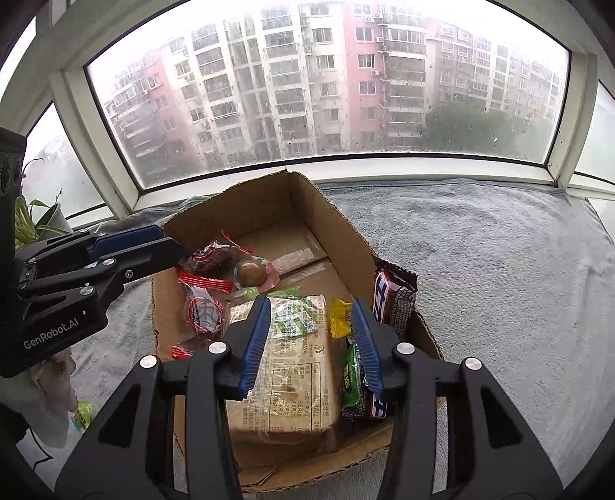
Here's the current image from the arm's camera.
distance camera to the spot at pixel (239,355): 2.8 inches
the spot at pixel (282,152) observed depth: 13.1 inches
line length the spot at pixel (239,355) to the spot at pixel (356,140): 12.7 inches
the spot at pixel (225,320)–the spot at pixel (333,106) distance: 11.2 inches
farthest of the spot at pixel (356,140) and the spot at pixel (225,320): the spot at pixel (356,140)
